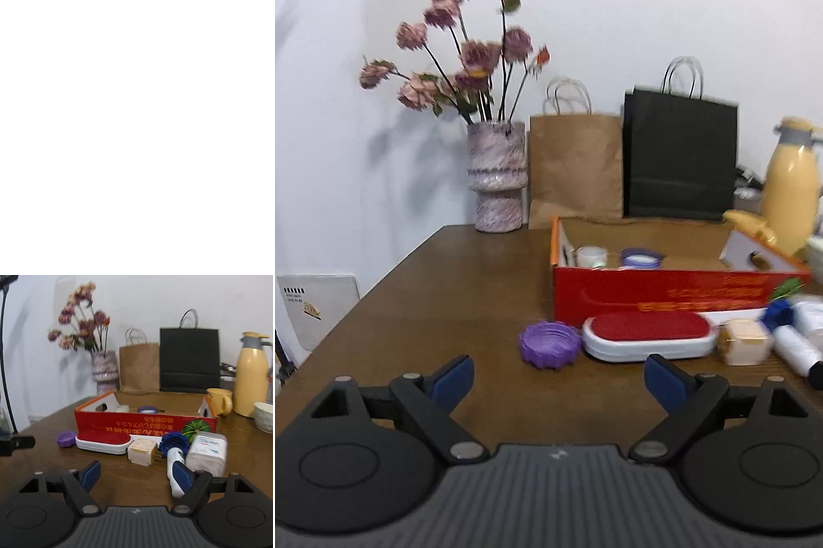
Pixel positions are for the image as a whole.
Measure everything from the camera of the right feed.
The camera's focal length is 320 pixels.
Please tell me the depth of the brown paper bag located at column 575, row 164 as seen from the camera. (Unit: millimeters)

652 millimeters

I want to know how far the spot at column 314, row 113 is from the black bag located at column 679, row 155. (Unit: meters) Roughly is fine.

1.01 meters

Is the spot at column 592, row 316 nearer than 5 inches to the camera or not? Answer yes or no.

no

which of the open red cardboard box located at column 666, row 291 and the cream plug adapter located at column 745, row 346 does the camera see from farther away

the open red cardboard box

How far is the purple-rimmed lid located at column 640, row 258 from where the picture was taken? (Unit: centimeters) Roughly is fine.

49 centimeters

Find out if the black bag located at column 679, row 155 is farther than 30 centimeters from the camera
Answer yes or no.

yes

